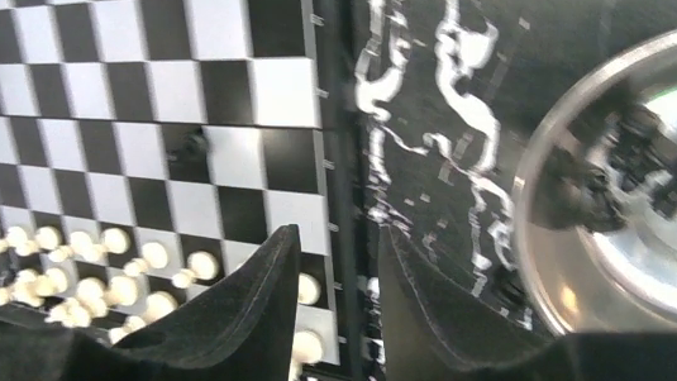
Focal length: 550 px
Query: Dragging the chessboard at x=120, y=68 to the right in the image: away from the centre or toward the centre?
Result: toward the centre
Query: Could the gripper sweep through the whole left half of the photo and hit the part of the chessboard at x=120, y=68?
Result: yes
